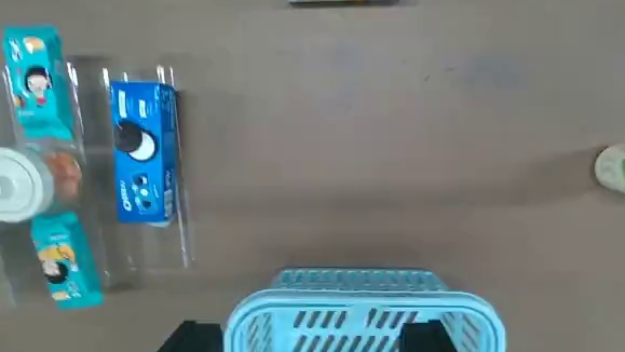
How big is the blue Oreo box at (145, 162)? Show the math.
Physical span ≈ 17.4 cm
Edges: (143, 82), (147, 222)
Apparent span = sqrt((147 - 143)^2 + (222 - 82)^2) = 140 px
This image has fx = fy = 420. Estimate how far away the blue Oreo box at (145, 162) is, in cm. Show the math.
Distance = focal length * physical span / apparent span = 420 * 17.4 / 140 = 52.2 cm
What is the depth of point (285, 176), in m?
0.615
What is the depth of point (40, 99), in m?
0.464
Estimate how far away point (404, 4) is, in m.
0.573
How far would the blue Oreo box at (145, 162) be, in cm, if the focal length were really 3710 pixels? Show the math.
Distance = focal length * physical span / apparent span = 3710 * 17.4 / 140 = 461.1 cm
